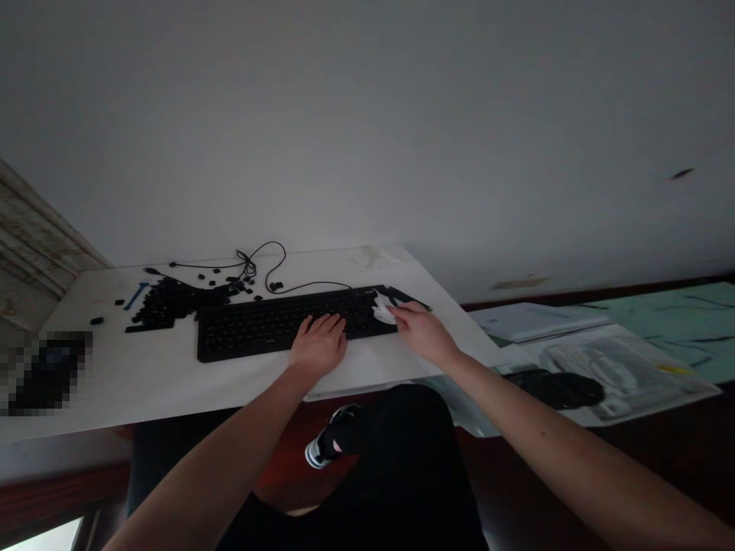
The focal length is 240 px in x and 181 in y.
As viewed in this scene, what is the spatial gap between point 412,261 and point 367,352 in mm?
344

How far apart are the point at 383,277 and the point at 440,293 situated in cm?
13.6

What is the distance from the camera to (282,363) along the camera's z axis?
1.314 feet

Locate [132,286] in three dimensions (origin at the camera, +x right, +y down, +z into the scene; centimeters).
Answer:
(-53.5, 3.6, 42.4)

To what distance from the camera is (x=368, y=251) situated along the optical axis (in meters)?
0.680

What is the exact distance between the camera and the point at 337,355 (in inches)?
16.17

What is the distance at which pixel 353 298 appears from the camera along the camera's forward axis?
0.545m

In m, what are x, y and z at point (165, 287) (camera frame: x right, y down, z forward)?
(-0.459, 0.039, 0.448)

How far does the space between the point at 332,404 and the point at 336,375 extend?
813 mm

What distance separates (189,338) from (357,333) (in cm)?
33.1

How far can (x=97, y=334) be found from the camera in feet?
1.104

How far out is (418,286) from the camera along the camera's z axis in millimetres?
630

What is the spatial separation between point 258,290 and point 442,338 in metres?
0.377

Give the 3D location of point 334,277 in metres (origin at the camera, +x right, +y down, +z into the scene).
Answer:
(-0.082, 0.007, 0.590)

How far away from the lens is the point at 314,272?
1.924 ft

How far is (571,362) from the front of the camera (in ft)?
2.521

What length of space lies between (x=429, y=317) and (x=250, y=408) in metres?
0.321

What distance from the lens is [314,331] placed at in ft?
1.388
